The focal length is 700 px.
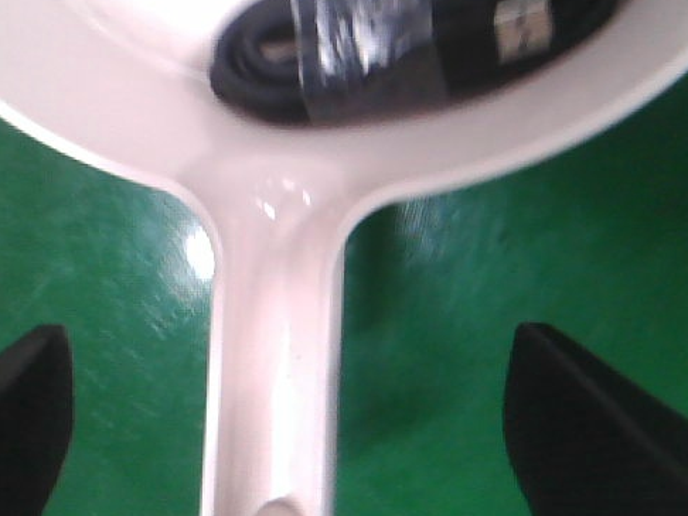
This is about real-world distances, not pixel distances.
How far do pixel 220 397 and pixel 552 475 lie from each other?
77 millimetres

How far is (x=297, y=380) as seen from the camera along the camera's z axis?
0.160 metres

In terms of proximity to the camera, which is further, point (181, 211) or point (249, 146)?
point (181, 211)

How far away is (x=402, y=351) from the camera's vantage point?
0.767 feet

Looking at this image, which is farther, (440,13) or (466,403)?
(466,403)

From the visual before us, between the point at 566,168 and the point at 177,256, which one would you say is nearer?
the point at 566,168

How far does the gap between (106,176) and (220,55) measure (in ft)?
0.229

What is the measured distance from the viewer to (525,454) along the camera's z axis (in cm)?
12.2

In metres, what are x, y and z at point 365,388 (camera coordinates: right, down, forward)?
(0.007, 0.043, 0.240)

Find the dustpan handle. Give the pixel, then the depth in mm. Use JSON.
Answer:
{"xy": [273, 369], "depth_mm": 161}

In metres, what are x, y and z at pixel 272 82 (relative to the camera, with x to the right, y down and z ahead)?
(-0.019, -0.047, 0.182)

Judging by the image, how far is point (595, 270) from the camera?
214 millimetres

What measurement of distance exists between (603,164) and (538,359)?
4.19 inches

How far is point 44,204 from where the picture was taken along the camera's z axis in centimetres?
23.6

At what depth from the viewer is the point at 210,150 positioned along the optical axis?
17.0 centimetres

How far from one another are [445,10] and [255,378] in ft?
0.323

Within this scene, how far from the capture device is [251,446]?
0.164 meters

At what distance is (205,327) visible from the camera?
0.243 meters
